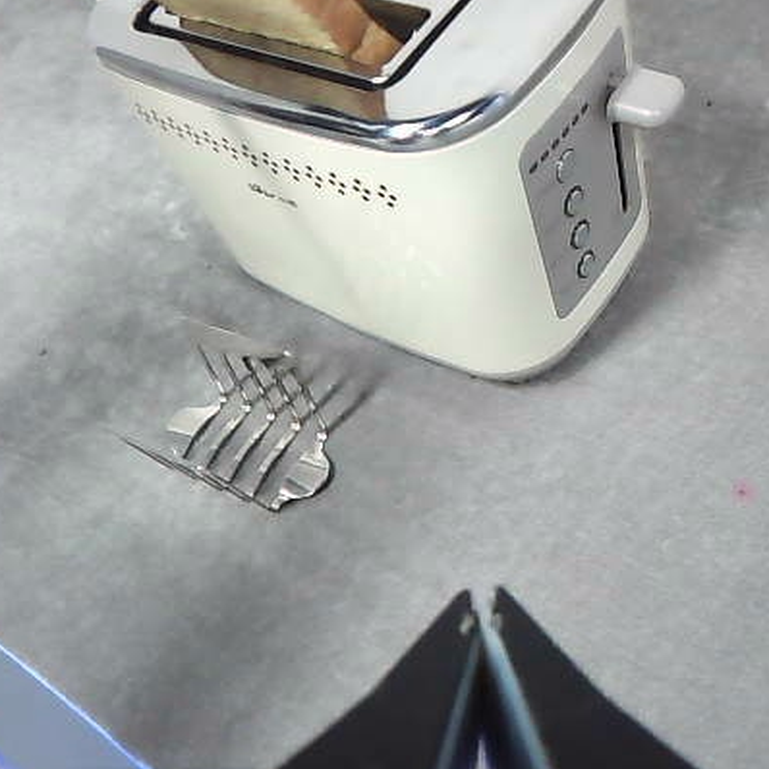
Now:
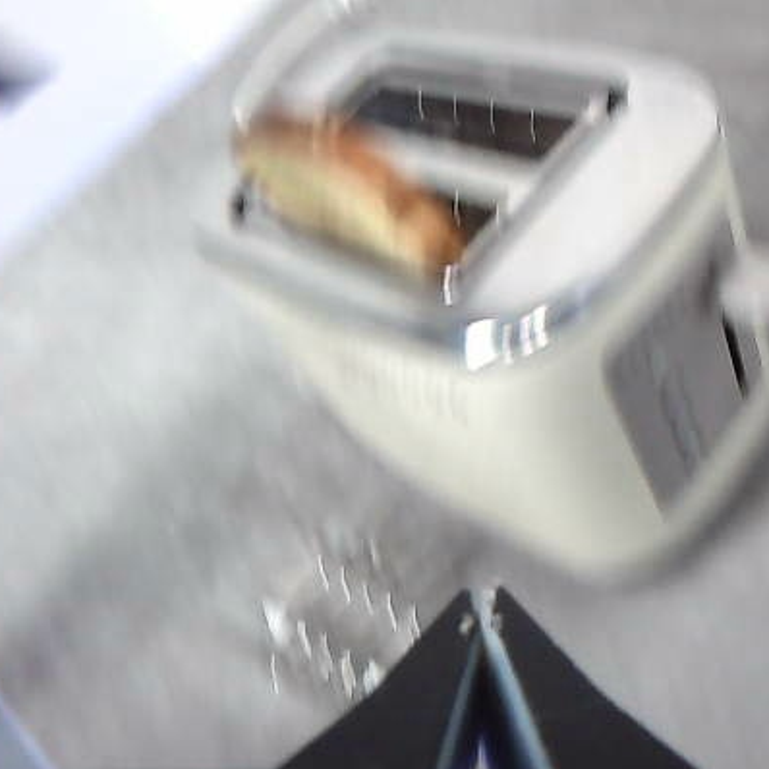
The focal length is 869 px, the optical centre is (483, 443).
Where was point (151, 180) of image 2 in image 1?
out of view
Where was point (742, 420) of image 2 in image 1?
[624, 241]
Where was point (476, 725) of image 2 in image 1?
on the gripper
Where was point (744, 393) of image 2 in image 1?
[627, 214]
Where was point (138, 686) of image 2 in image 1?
[37, 517]
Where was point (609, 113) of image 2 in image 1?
out of view
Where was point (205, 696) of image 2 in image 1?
[113, 519]
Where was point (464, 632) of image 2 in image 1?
on the gripper
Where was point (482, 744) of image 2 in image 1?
on the gripper
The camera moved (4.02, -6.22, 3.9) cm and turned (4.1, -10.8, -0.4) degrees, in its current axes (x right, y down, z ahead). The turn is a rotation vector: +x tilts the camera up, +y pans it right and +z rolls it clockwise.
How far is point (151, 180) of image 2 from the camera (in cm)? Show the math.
In image 1: out of view, so can't triangulate
Depth by eye ≈ 88.1 cm
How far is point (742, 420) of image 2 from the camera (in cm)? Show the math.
In image 1: (624, 241)
Lens distortion: small
Without the rotation = (624, 241) rotated by (-4.1, 10.8, 0.4) degrees = (798, 299)
Shift in y = 299 - 420 = -121 px
Pixels from centre = 299 - 443 = -144 px
Depth = (focal length × move down - pixels from centre × move ahead) / shift = (869 × (-6.22) - (-144) × 3.9) / (-121) = (-5405.18 - (-561.6)) / (-121) = -4843.58 / (-121) = 40.0 cm
